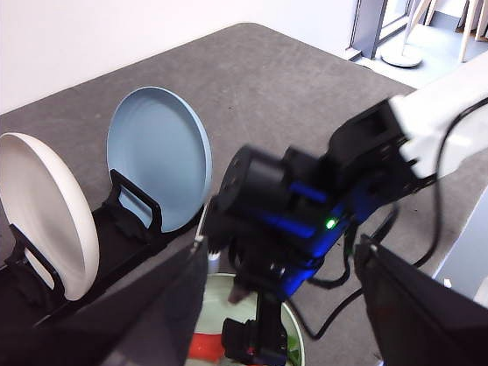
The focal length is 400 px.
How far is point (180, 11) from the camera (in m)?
1.02
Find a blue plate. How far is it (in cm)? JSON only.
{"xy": [160, 164], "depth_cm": 57.9}
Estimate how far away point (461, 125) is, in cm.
29.4
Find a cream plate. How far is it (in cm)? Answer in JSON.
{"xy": [40, 212], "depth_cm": 50.1}
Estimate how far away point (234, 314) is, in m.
0.49
